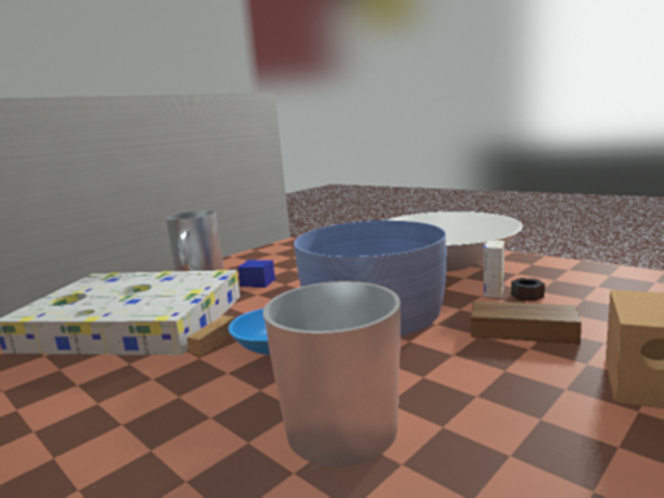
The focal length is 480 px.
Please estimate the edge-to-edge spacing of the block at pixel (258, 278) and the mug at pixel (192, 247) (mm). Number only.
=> 55
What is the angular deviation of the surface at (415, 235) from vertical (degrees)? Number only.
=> 1
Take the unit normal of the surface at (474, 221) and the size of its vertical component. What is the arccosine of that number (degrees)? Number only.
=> 45
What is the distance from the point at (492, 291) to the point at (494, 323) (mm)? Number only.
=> 111
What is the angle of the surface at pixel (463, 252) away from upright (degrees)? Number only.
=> 47
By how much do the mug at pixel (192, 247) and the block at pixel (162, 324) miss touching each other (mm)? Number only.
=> 24
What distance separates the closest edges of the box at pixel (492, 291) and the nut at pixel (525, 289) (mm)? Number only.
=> 9
